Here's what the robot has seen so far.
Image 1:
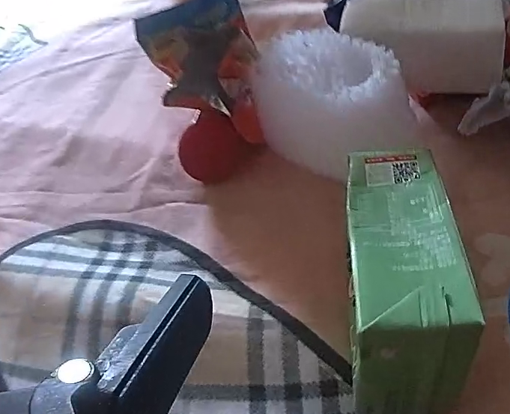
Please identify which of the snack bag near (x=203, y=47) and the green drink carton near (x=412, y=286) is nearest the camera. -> The green drink carton.
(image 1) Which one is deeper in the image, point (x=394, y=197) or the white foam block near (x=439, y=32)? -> The white foam block near (x=439, y=32).
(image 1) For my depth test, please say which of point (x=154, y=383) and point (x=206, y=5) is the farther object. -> Point (x=206, y=5).
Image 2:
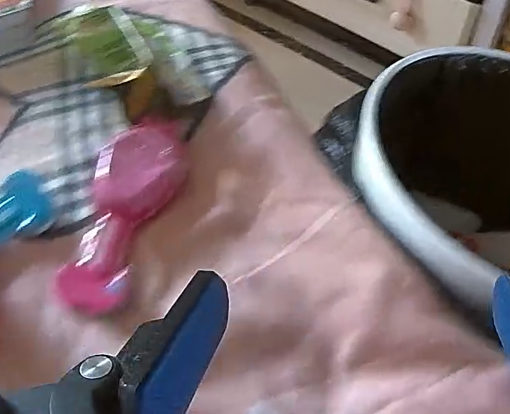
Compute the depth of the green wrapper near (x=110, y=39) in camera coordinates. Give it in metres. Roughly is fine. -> 0.26 metres.
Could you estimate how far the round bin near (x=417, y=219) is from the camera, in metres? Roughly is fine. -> 0.19 metres.
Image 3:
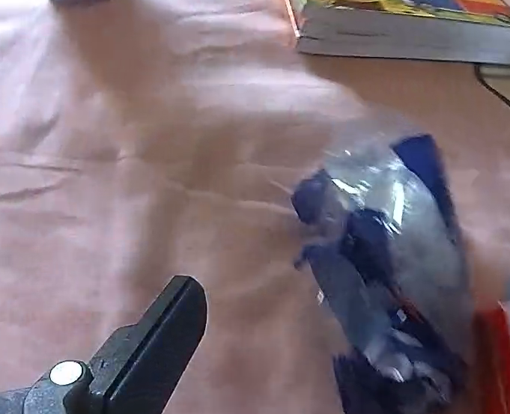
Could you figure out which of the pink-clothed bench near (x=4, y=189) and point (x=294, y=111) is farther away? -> Point (x=294, y=111).
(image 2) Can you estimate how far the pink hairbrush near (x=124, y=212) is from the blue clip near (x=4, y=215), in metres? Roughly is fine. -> 0.06 metres.
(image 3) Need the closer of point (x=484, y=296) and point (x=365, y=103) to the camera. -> Point (x=484, y=296).
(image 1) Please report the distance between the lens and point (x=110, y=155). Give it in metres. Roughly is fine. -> 0.26 metres.
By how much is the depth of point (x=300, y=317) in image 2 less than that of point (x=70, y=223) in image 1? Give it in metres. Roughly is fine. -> 0.04 metres.
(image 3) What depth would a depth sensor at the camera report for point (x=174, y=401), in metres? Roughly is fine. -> 0.14 metres.
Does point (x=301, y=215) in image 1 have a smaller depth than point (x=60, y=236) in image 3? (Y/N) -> N.
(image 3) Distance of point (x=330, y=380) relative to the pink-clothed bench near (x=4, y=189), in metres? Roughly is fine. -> 0.15 metres.
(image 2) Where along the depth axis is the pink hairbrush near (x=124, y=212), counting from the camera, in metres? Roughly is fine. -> 0.21 metres.
